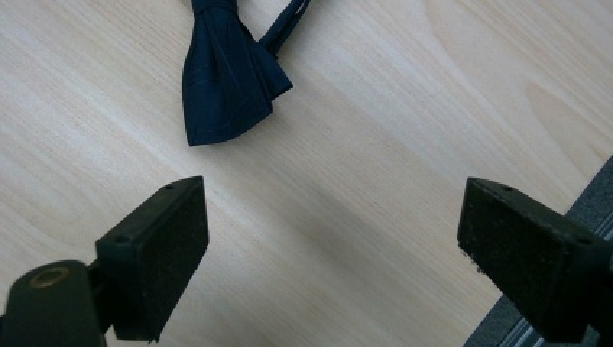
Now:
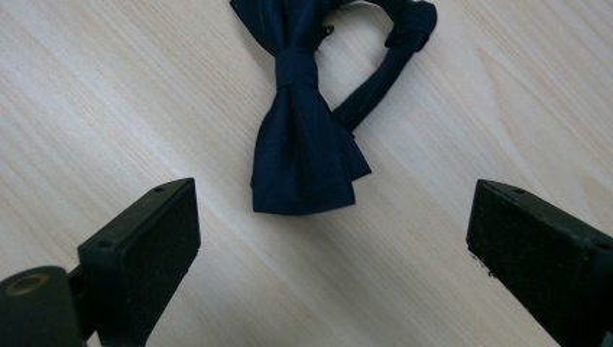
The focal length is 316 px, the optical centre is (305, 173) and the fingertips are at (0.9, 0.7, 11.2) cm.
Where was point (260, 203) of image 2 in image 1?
[193, 135]
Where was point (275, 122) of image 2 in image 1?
[197, 50]
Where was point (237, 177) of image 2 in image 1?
[174, 117]
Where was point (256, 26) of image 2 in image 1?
out of view
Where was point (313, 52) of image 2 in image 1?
out of view
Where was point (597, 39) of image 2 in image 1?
out of view
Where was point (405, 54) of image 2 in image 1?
out of view
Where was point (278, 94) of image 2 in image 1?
[195, 23]
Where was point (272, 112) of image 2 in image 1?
[193, 42]
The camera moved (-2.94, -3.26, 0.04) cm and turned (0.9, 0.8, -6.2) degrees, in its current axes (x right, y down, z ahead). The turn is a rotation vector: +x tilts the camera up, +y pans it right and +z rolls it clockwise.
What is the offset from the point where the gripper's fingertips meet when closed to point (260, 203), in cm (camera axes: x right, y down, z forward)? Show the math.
In image 1: (193, 135)
Lens distortion: small
Without the rotation = (193, 135) rotated by (-0.9, -0.8, 6.2) degrees = (193, 128)
Shift in y = 128 − 203 = -75 px
Pixels from centre = 128 − 173 = -45 px
Depth = (focal length × move down − pixels from centre × move ahead) / shift = (316 × (-3.26) − (-45) × 0.04) / (-75) = (-1030.16 − (-1.8)) / (-75) = -1028.36 / (-75) = 13.7 cm
Right of the camera = (x − centre x) × depth / focal length = (260 − 305) × 13.7 / 316 = -2.0 cm
Down from the camera = (y − centre y) × depth / focal length = (203 − 173) × 13.7 / 316 = 1.3 cm
From the fingertips = (right, down, depth) − fingertips = (-2.0, 1.3, 13.7) − (0.9, 0.7, 11.2) = (-2.9, 0.6, 2.5) cm
Between the fingers? no
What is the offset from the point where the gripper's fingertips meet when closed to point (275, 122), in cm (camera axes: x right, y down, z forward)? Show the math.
In image 1: (197, 50)
Lens distortion: small
Without the rotation = (197, 50) rotated by (-0.9, -0.8, 6.2) degrees = (206, 44)
Shift in y = 44 − 122 = -78 px
Pixels from centre = 44 − 173 = -129 px
Depth = (focal length × move down − pixels from centre × move ahead) / shift = (316 × (-3.26) − (-129) × 0.04) / (-78) = (-1030.16 − (-5.16)) / (-78) = -1025 / (-78) = 13.1 cm
Right of the camera = (x − centre x) × depth / focal length = (275 − 305) × 13.1 / 316 = -1.2 cm
Down from the camera = (y − centre y) × depth / focal length = (122 − 173) × 13.1 / 316 = -2.1 cm
From the fingertips = (right, down, depth) − fingertips = (-1.2, -2.1, 13.1) − (0.9, 0.7, 11.2) = (-2.1, -2.8, 1.9) cm
Between the fingers? no
